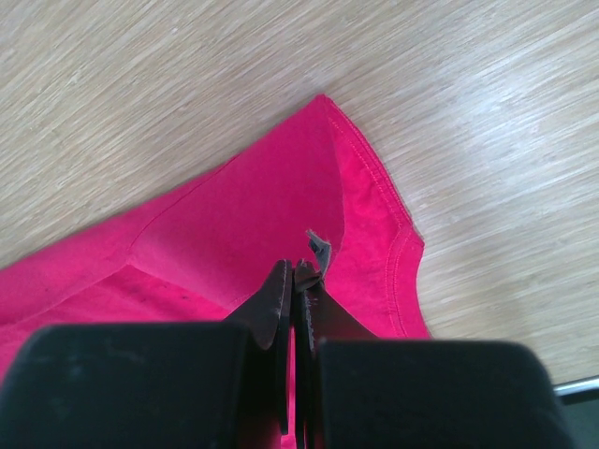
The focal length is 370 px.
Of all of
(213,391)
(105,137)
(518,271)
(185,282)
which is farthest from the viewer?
(185,282)

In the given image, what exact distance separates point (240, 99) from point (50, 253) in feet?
0.878

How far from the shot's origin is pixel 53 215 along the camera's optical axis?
0.365 m

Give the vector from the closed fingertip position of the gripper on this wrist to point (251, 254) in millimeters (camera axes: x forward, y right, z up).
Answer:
(186, -43, -10)

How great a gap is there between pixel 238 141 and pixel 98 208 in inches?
6.34

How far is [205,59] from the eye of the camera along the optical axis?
28.0 centimetres

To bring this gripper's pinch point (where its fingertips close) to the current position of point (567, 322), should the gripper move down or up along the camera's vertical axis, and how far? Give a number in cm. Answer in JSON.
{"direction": "down", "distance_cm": 6.5}

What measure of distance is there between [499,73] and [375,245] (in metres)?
0.154

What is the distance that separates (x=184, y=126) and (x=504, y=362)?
308 mm

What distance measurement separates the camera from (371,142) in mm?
280

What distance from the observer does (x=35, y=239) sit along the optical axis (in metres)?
0.381

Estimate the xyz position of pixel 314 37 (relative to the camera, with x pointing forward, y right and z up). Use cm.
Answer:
(26.0, 1.0, 13.3)

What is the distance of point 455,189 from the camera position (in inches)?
11.07

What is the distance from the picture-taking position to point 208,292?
35.9cm

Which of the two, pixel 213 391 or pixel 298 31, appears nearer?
pixel 213 391

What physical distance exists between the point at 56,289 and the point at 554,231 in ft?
1.584

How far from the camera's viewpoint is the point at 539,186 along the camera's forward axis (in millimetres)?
269

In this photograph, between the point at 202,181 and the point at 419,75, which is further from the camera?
the point at 202,181

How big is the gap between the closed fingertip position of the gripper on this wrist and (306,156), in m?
0.156

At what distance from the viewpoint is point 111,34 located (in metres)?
0.286

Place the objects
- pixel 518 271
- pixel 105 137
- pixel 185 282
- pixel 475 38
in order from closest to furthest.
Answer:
pixel 475 38, pixel 518 271, pixel 105 137, pixel 185 282

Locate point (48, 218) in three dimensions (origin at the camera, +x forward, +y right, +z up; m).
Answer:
(0.367, -0.256, 0.006)

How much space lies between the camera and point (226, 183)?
31.2 centimetres

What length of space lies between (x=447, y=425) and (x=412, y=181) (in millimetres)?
271

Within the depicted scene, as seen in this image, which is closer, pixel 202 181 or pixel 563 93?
pixel 563 93

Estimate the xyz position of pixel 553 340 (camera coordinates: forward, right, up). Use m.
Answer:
(0.314, 0.219, -0.101)

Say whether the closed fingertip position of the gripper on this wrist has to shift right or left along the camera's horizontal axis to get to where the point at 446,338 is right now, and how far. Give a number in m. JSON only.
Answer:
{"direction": "right", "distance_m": 0.016}
